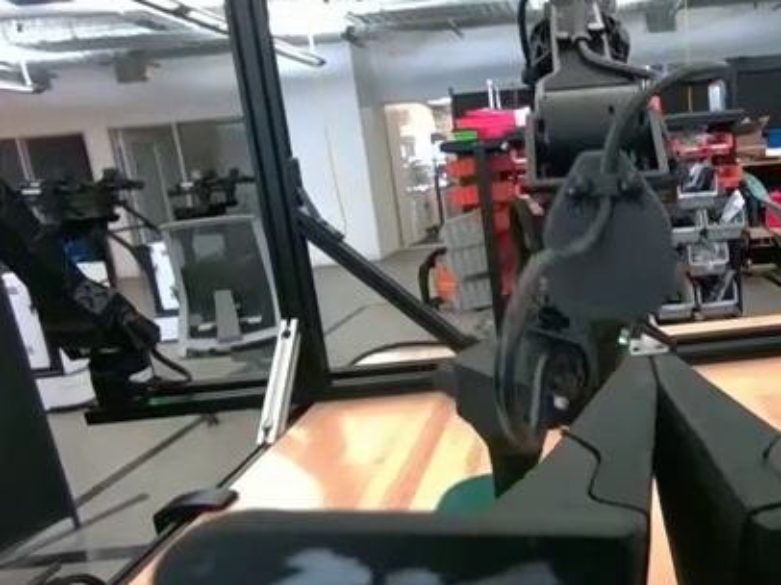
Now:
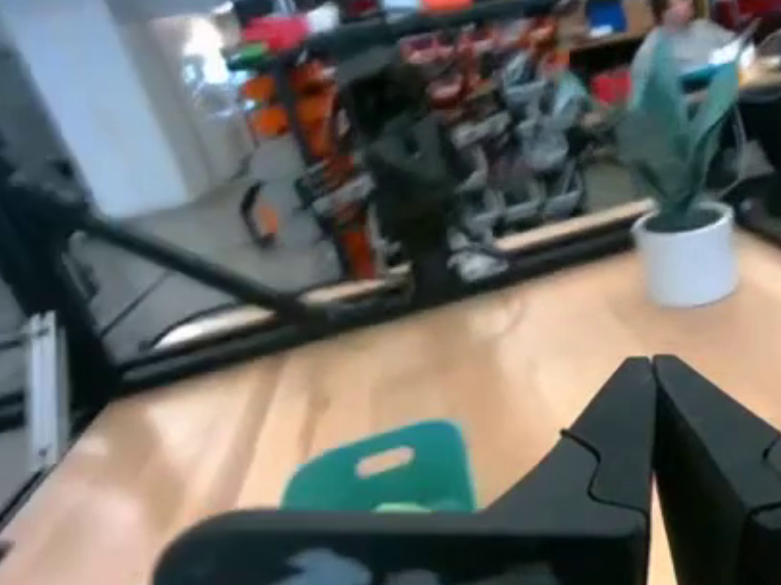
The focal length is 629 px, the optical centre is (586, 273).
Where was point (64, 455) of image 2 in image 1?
[279, 436]
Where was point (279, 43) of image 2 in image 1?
[486, 132]
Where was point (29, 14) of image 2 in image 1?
[299, 94]
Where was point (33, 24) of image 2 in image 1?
[300, 102]
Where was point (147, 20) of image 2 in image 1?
[382, 105]
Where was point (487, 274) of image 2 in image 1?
[648, 353]
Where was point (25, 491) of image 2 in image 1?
[252, 457]
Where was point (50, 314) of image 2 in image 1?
[294, 321]
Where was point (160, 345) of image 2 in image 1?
[361, 364]
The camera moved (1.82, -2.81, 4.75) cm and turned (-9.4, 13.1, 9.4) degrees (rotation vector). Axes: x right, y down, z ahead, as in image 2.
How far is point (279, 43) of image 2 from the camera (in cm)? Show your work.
Same point in image 1: (486, 132)
Lens distortion: small
Without the rotation = (486, 132) rotated by (9.4, -13.1, -9.4) degrees = (286, 37)
Disparity in x = 286 - 279 = 7 px, too small to triangulate
Depth ≈ 219.0 cm
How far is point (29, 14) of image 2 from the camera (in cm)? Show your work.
Same point in image 1: (299, 94)
Lens distortion: small
Without the rotation = (299, 94) rotated by (9.4, -13.1, -9.4) degrees = (31, 12)
Disparity in x = 31 - 29 = 2 px, too small to triangulate
Depth ≈ 378.8 cm
